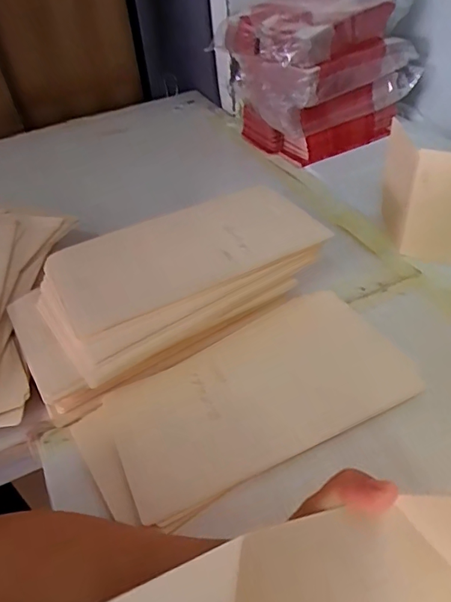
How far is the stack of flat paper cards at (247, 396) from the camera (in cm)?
39.7
